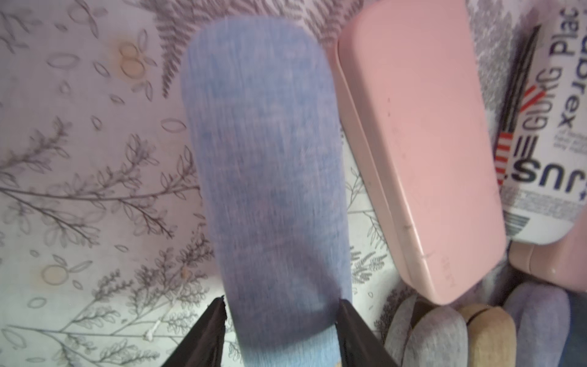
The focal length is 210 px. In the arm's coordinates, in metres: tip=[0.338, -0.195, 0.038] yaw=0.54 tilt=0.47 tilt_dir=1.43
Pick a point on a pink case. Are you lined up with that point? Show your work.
Pink case: pixel (402, 55)
Spot straight below the gripper: (287, 305)
Gap right in the picture ≈ 0.055 m
Gap up in the picture ≈ 0.107 m
Picture right, in the arm's axes = (cos(yaw), sin(yaw)) = (cos(0.54), sin(0.54)) = (0.858, 0.514)
Picture up, in the arm's axes = (-sin(yaw), cos(yaw)) = (-0.514, 0.858)
Move = gap right · picture right + gap up · picture up = 0.055 · (0.858, 0.514) + 0.107 · (-0.514, 0.858) = (-0.008, 0.120) m
New position = tip + move = (0.338, -0.195) + (-0.008, 0.120) = (0.330, -0.075) m
Distance to move = √((-0.008)² + 0.120²) = 0.120 m
Lined up (within 0.02 m)? 0.120 ≥ 0.02, so no
